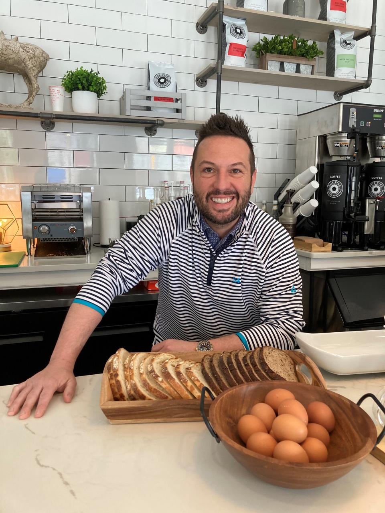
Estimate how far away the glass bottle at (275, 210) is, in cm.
286.5
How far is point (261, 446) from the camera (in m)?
0.619
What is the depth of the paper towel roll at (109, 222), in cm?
260.4
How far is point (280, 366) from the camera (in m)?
0.904
